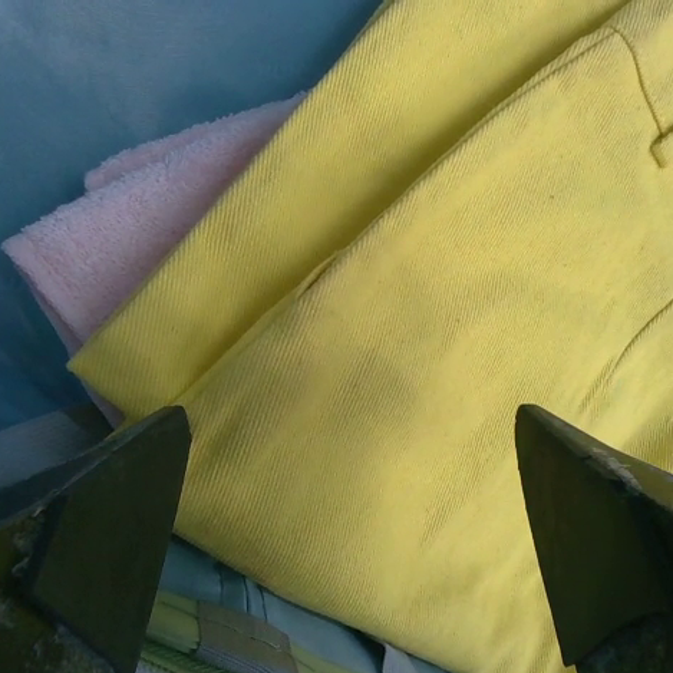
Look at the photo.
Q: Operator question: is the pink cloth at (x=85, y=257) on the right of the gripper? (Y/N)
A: N
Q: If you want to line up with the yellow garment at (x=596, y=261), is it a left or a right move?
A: right
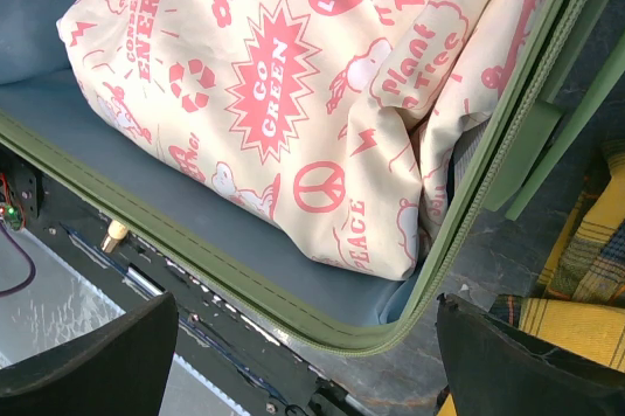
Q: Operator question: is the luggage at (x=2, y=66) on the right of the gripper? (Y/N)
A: N
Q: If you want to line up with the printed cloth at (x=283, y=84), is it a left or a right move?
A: left
